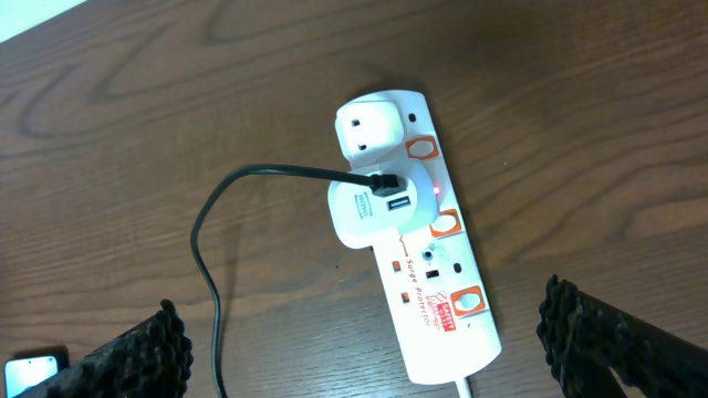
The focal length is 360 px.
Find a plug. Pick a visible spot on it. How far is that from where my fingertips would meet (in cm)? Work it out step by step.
Where the fingertips would meet: pixel (349, 329), depth: about 9.5 cm
Plug: pixel (370, 215), depth: about 22.9 cm
Ahead = object depth - fingertip depth = 22.9 - 9.5 = 13.4 cm
Right of the fingertips: about 1.3 cm
Down from the fingertips: about -2.4 cm
Straight-line distance = sqrt(ahead^2 + right^2 + down^2) = sqrt(13.4^2 + 1.3^2 + (-2.4)^2) = 13.7 cm
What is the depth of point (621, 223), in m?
0.248
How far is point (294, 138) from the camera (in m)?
0.310
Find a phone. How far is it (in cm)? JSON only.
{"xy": [28, 370], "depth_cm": 35.3}
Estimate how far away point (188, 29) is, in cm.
34.5
